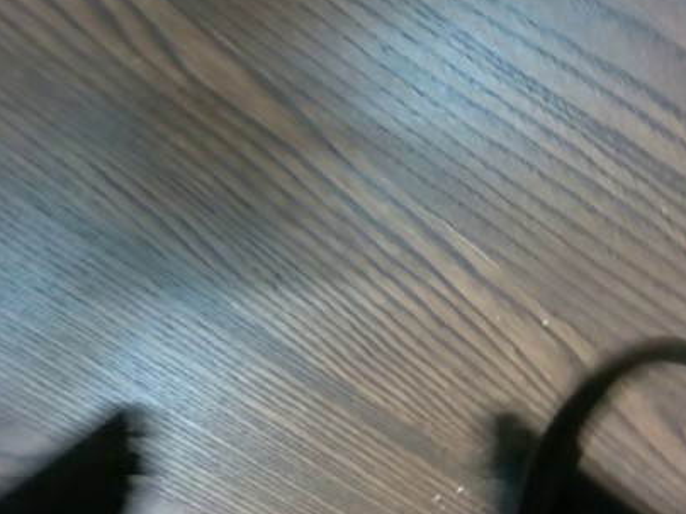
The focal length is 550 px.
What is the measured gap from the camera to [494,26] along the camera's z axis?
17.0 cm

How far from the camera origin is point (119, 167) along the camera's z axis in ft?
0.57

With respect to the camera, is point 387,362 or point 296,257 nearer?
point 296,257

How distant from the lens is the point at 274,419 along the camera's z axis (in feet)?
0.73

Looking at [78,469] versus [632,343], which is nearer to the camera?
[78,469]

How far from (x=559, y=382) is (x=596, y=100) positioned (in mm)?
113

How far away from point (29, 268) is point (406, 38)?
0.15 metres

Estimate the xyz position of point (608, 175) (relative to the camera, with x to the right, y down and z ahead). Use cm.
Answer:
(9.2, -2.9, 19.4)

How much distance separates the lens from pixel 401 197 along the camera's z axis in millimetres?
189

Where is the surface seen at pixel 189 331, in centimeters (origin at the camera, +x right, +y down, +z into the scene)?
(-5.7, 2.7, 20.2)

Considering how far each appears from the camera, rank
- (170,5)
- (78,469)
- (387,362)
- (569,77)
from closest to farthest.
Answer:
1. (78,469)
2. (170,5)
3. (569,77)
4. (387,362)

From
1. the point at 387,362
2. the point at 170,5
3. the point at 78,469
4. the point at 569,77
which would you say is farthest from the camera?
the point at 387,362

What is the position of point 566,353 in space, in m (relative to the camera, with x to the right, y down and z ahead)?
(0.088, 0.038, 0.223)

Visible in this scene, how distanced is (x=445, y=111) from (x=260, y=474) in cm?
16.4

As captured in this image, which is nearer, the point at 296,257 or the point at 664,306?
the point at 296,257

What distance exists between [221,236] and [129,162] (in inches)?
1.51

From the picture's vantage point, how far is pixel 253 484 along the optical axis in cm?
23.5

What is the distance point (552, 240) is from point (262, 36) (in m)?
0.12

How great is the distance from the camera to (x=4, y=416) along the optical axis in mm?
209

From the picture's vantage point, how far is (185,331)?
0.20m

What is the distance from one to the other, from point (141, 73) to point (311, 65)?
52mm

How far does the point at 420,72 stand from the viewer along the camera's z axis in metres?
0.17

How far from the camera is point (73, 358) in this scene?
0.20m
